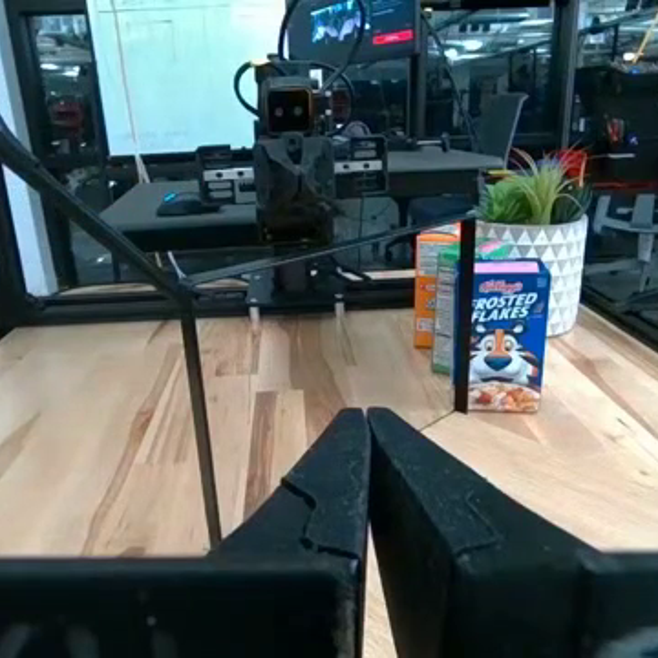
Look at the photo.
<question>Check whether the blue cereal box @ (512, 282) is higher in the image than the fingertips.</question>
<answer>Yes.</answer>
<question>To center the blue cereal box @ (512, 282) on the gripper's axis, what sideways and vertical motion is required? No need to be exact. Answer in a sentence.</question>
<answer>Shift 14 centimeters to the right and 7 centimeters down.</answer>
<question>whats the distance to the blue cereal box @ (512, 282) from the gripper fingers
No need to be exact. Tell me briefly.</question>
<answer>39 centimeters from the fingertips.</answer>
